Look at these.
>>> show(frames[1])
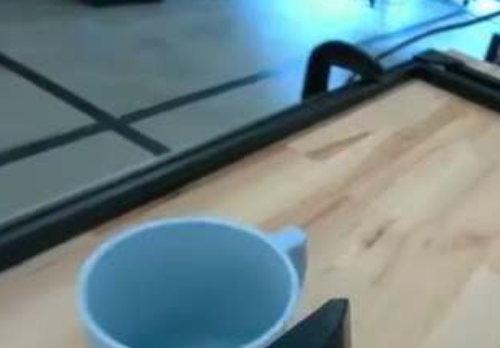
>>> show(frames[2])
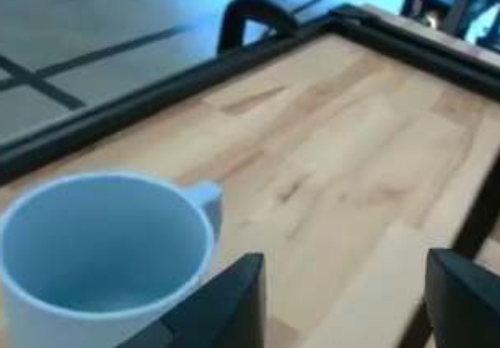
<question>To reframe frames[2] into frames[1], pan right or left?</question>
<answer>left</answer>
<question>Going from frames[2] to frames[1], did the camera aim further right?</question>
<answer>no</answer>
